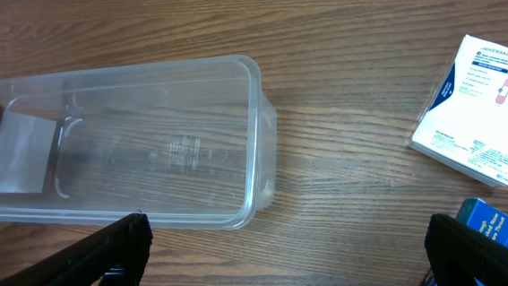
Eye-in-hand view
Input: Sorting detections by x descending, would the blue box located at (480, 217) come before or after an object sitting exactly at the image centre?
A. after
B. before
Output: B
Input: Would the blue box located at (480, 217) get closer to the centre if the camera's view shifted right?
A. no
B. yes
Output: B
